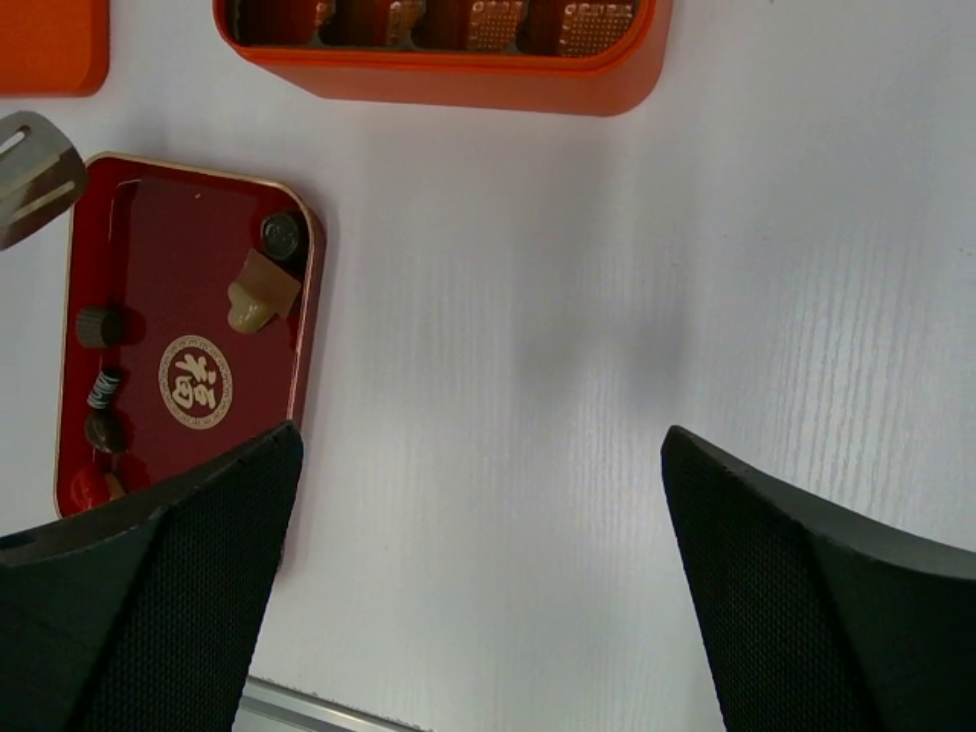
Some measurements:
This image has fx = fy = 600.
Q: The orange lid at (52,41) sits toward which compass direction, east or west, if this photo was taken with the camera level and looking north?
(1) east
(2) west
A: (2)
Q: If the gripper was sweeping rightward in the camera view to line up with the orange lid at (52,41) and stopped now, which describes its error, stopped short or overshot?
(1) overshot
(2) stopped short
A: (1)
